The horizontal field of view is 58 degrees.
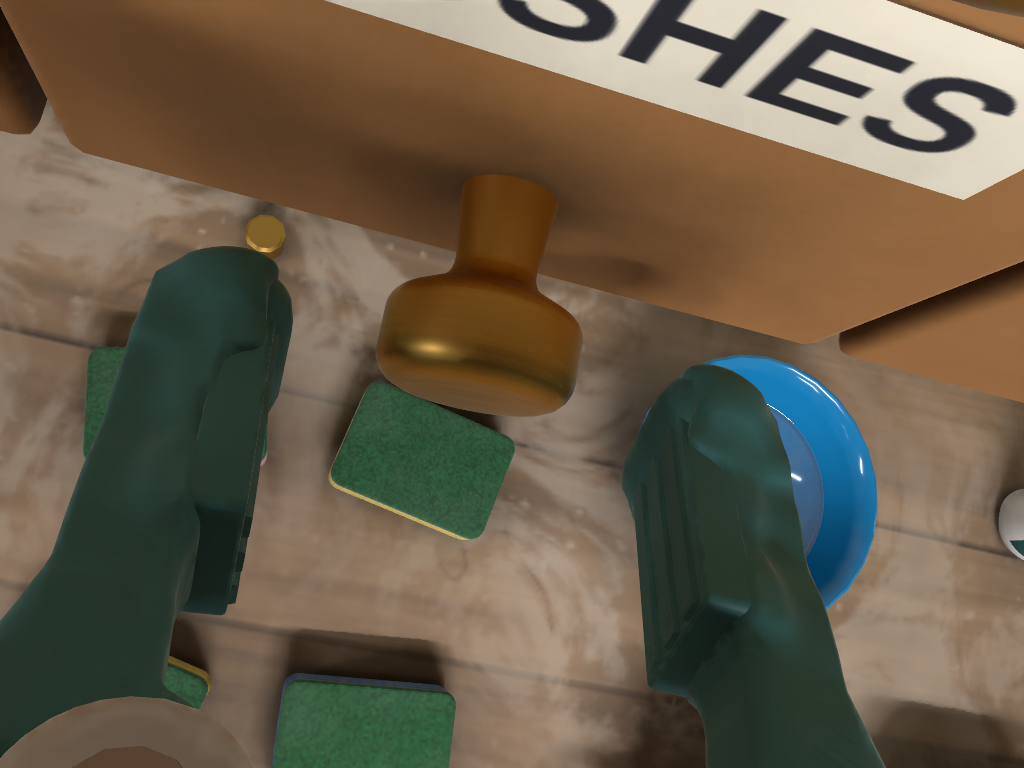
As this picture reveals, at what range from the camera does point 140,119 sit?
123mm

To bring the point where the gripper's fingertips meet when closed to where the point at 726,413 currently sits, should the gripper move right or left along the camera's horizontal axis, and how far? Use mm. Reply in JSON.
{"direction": "right", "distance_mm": 32}

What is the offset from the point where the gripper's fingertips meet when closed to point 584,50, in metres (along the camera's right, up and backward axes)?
(0.013, 0.032, 0.035)

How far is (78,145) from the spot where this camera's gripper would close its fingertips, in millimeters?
69

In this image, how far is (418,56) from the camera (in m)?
0.095

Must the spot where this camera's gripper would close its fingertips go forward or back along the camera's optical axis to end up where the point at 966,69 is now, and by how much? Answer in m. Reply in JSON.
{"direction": "back", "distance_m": 0.043}

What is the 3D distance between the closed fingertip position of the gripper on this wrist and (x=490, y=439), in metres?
0.427

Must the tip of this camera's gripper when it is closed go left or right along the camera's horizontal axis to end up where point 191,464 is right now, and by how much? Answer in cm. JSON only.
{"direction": "left", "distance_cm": 2.4}

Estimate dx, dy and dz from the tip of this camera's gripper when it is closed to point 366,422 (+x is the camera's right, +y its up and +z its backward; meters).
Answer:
(-0.078, -0.022, -0.410)

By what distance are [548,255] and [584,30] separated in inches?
2.34

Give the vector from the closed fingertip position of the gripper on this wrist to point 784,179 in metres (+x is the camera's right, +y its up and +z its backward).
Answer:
(0.037, 0.023, 0.017)

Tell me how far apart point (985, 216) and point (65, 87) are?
11.3 centimetres

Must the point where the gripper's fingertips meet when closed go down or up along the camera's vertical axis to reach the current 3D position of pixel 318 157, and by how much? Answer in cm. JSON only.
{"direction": "up", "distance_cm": 3.0}

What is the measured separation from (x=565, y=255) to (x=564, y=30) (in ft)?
0.190

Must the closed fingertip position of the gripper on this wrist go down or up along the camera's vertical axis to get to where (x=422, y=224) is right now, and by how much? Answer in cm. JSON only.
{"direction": "up", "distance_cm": 2.4}

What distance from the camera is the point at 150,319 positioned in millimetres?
99

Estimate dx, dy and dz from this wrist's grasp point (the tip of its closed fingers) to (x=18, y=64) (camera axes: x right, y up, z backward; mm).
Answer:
(-61, 43, -2)

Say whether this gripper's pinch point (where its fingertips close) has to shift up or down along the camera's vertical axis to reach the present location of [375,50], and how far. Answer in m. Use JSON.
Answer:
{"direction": "up", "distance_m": 0.034}

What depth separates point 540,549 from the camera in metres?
0.577

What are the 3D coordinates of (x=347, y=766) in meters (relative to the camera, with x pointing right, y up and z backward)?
(-0.088, -0.205, -0.499)
